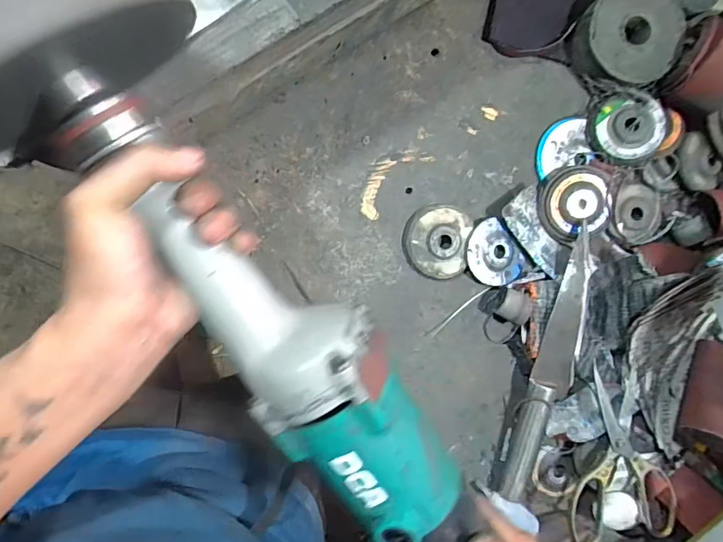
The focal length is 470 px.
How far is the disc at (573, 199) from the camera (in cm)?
52.7
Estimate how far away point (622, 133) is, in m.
0.516
